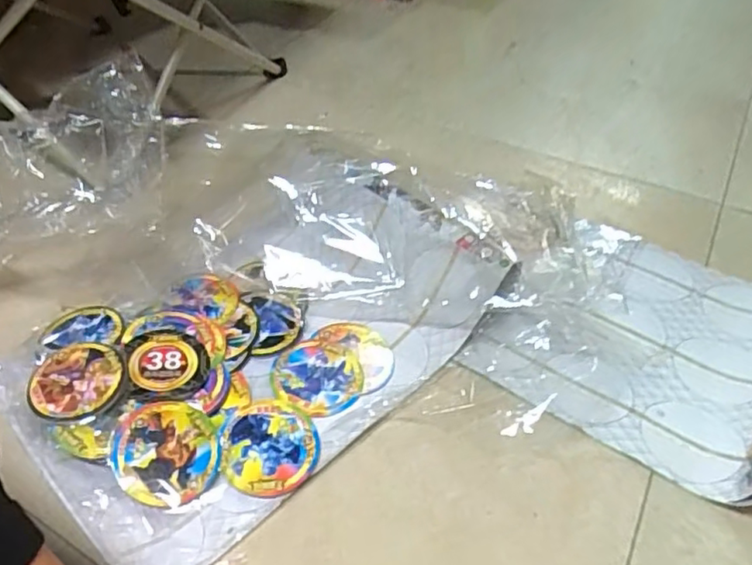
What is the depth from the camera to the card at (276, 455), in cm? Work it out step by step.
Edges: (221, 447), (320, 447)
Actual span across the view ≈ 9.5 cm
Apparent span = 320 - 221 = 99 px
Focal length ≈ 620 px
Depth = focal length · actual span / apparent span = 620 · 9.5 / 99 = 59.5 cm
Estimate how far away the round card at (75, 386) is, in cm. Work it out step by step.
Edges: (28, 381), (123, 380)
Actual span across the view ≈ 9.5 cm
Apparent span = √((123 - 28)² + (381 - 380)²) = 95 px
Depth = focal length · actual span / apparent span = 620 · 9.5 / 95 = 62.0 cm
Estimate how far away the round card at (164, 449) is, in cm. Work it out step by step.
Edges: (109, 455), (220, 455)
Actual span across the view ≈ 10.3 cm
Apparent span = 220 - 109 = 111 px
Depth = focal length · actual span / apparent span = 620 · 10.3 / 111 = 57.5 cm
